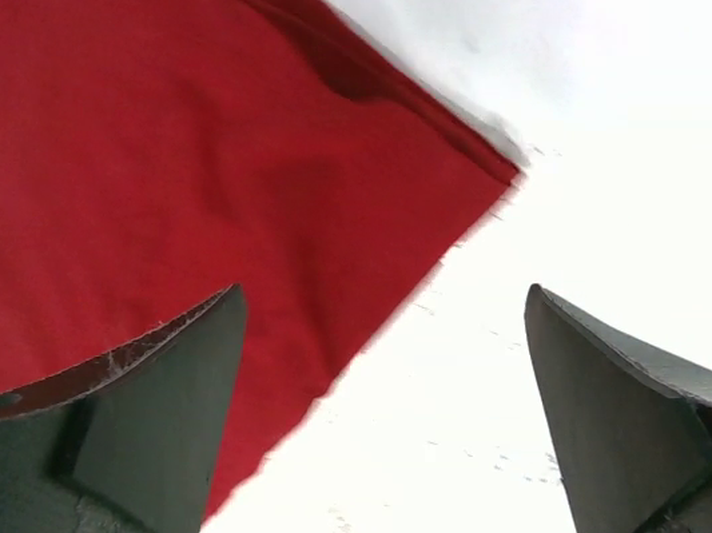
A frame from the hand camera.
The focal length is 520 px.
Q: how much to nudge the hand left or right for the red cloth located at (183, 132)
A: 8.6 centimetres to the left
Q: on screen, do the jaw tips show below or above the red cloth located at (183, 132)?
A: below
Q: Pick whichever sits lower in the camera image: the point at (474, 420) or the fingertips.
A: the point at (474, 420)
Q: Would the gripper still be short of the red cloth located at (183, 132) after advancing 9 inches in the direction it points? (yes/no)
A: no
